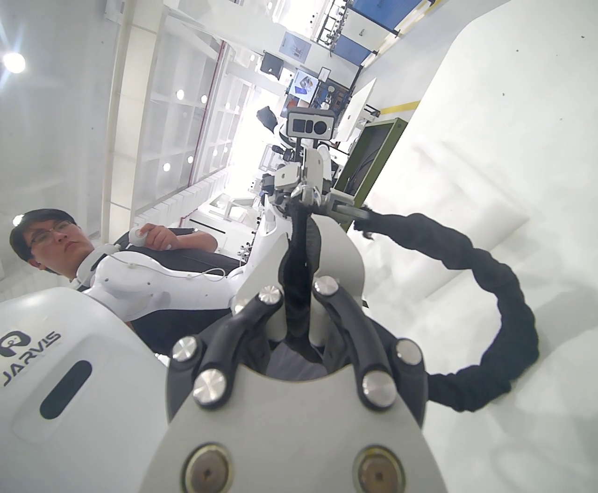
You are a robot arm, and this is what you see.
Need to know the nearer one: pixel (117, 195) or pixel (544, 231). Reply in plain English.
Between pixel (544, 231) and pixel (117, 195), the nearer to the camera turns out to be pixel (544, 231).
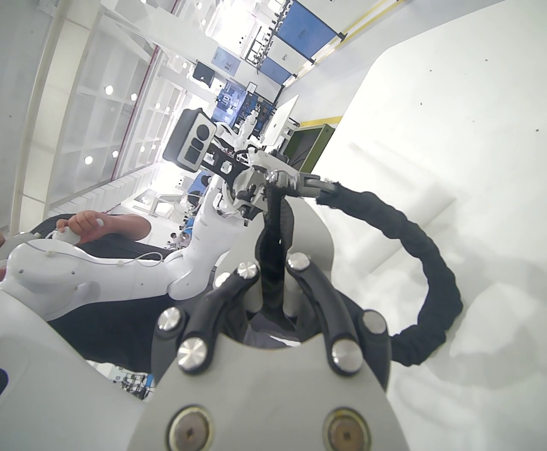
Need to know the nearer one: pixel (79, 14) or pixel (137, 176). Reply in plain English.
Between pixel (137, 176) and pixel (79, 14), the nearer to the camera turns out to be pixel (79, 14).
